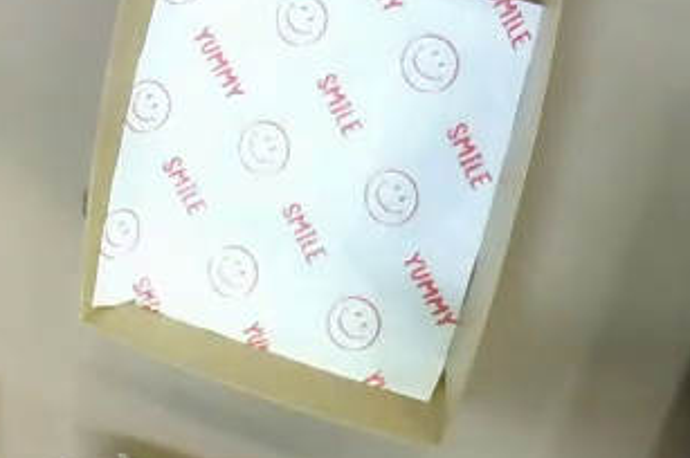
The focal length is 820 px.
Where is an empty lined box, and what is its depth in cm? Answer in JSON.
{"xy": [329, 165], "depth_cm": 25.4}
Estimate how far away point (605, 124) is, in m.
0.227
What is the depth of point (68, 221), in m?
0.292
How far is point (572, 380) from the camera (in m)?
0.247
